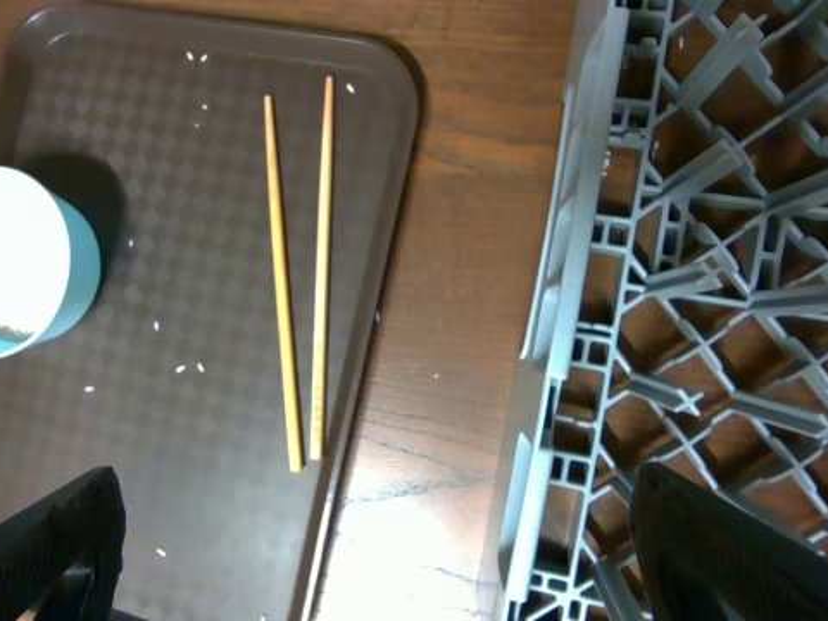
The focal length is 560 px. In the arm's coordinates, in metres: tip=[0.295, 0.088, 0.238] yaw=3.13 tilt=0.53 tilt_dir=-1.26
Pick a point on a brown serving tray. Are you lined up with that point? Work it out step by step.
Brown serving tray: pixel (128, 121)
Spot straight below the gripper: (457, 393)
Error right in the picture ≈ -0.222 m
Error up in the picture ≈ 0.180 m
Picture right, in the arm's axes = (cos(yaw), sin(yaw)) = (cos(3.13), sin(3.13)) = (-1.000, 0.012)
Picture up, in the arm's axes = (-sin(yaw), cos(yaw)) = (-0.012, -1.000)
Move = error right × picture right + error up × picture up = -0.222 × (-1.000, 0.012) + 0.180 × (-0.012, -1.000) = (0.220, -0.183) m
New position = tip + move = (0.295, 0.088) + (0.220, -0.183) = (0.515, -0.095) m
Distance to move = √(0.220² + (-0.183)²) = 0.286 m
Lined up (within 0.02 m)? 0.286 ≥ 0.02, so no
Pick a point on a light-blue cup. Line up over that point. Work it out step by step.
Light-blue cup: pixel (0, 238)
Spot straight below the gripper: (457, 393)
Error right in the picture ≈ -0.307 m
Error up in the picture ≈ 0.099 m
Picture right, in the arm's axes = (cos(yaw), sin(yaw)) = (cos(3.13), sin(3.13)) = (-1.000, 0.012)
Picture up, in the arm's axes = (-sin(yaw), cos(yaw)) = (-0.012, -1.000)
Move = error right × picture right + error up × picture up = -0.307 × (-1.000, 0.012) + 0.099 × (-0.012, -1.000) = (0.306, -0.103) m
New position = tip + move = (0.295, 0.088) + (0.306, -0.103) = (0.601, -0.015) m
Distance to move = √(0.306² + (-0.103)²) = 0.323 m
Lined up already (within 0.02 m)? 0.323 ≥ 0.02, so no
